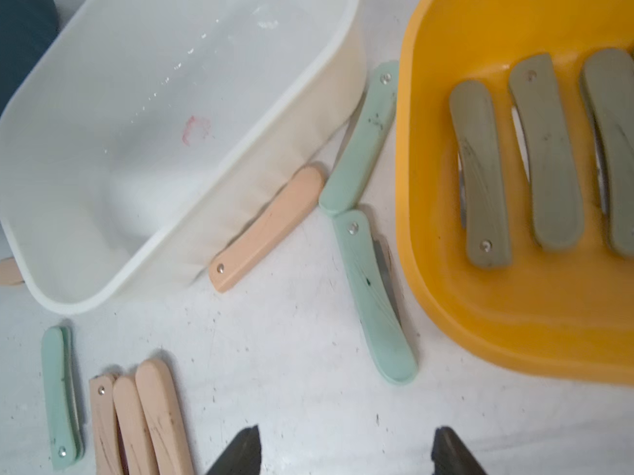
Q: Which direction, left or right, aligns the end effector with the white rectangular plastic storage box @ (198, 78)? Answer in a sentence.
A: From the hand's current position, the white rectangular plastic storage box @ (198, 78) is to the left.
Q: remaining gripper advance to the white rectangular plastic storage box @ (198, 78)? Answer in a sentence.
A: The forward distance from the fingertips along the gripper's pointing direction to the white rectangular plastic storage box @ (198, 78) is 227 mm.
